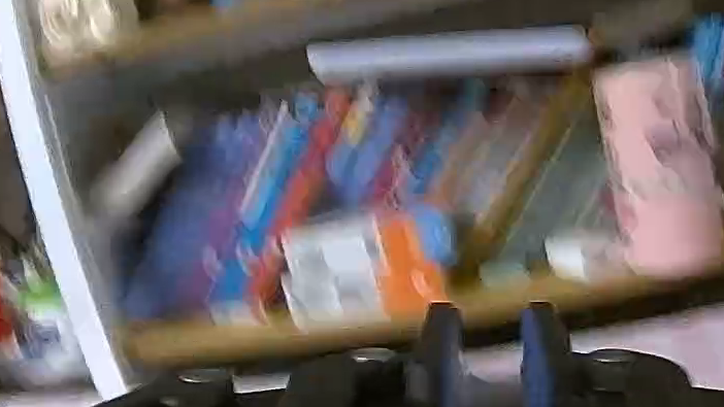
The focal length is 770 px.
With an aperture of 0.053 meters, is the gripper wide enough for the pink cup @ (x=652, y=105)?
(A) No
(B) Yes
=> A
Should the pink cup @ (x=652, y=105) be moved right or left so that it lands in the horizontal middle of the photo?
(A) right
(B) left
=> B
